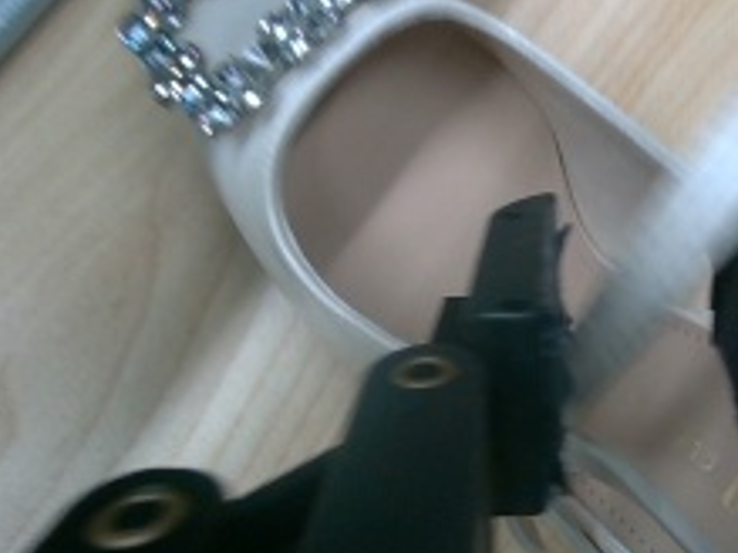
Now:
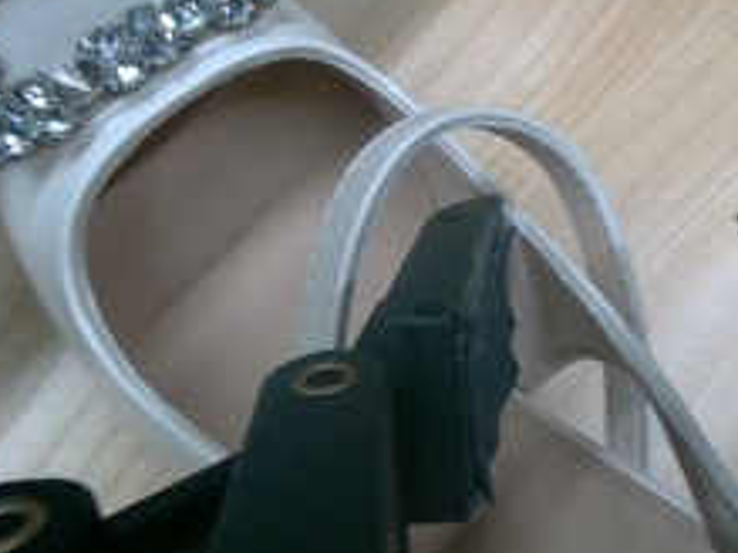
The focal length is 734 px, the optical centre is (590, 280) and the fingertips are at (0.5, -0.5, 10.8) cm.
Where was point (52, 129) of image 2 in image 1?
[249, 100]
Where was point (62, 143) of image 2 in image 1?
[257, 111]
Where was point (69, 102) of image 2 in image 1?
[257, 77]
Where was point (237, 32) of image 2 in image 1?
[378, 1]
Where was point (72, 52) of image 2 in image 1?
[255, 36]
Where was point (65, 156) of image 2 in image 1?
[260, 122]
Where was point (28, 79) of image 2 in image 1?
[225, 62]
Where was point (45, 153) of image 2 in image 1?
[245, 121]
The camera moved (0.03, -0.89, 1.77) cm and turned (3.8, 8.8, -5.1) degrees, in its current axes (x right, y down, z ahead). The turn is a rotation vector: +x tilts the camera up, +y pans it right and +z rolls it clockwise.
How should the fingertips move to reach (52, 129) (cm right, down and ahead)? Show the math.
Same point in image 1: (249, 100)
Lens distortion: small
Without the rotation = (249, 100) rotated by (-3.8, -8.8, 5.1) degrees = (125, 101)
Shift in x = 125 − 52 = 73 px
Pixels from centre = 125 − 590 = -465 px
Depth = (focal length × move right − pixels from centre × move ahead) ÷ shift = (734 × 0.03 − (-465) × 1.77) ÷ 73 = (22.02 − (-823.05)) ÷ 73 = 845.07 ÷ 73 = 11.6 cm
Right of the camera = (x − centre x) × depth ÷ focal length = (52 − 590) × 11.6 ÷ 734 = -8.5 cm
Down from the camera = (y − centre y) × depth ÷ focal length = (129 − 280) × 11.6 ÷ 734 = -2.4 cm
From the fingertips = (right, down, depth) − fingertips = (-8.5, -2.4, 11.6) − (0.5, -0.5, 10.8) = (-9.0, -1.9, 0.8) cm
Would the fingertips close on that exact spot? no
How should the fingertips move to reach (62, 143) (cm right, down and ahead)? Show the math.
Same point in image 1: (257, 111)
Lens distortion: small
Without the rotation = (257, 111) rotated by (-3.8, -8.8, 5.1) degrees = (132, 113)
Shift in x = 132 − 62 = 70 px
Pixels from centre = 132 − 590 = -458 px
Depth = (focal length × move right − pixels from centre × move ahead) ÷ shift = (734 × 0.03 − (-458) × 1.77) ÷ 70 = (22.02 − (-810.66)) ÷ 70 = 832.68 ÷ 70 = 11.9 cm
Right of the camera ≈ -8.7 cm
Down from the camera ≈ -2.3 cm
From the fingertips = (right, down, depth) − fingertips = (-8.7, -2.3, 11.9) − (0.5, -0.5, 10.8) = (-9.2, -1.8, 1.1) cm
Would the fingertips close on that exact spot? no
